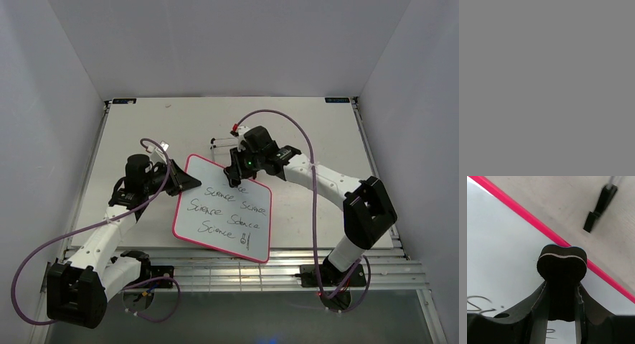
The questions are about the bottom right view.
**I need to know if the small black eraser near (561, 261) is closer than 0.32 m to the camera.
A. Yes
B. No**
A

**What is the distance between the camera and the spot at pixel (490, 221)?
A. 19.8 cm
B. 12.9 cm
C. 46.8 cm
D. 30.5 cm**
B

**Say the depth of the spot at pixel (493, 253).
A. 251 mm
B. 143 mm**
B

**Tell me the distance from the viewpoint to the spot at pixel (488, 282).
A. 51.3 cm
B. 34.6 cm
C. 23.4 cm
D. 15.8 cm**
D

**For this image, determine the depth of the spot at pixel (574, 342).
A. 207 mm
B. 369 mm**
A

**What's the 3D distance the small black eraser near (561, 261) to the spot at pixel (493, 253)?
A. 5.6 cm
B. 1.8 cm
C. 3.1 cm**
A

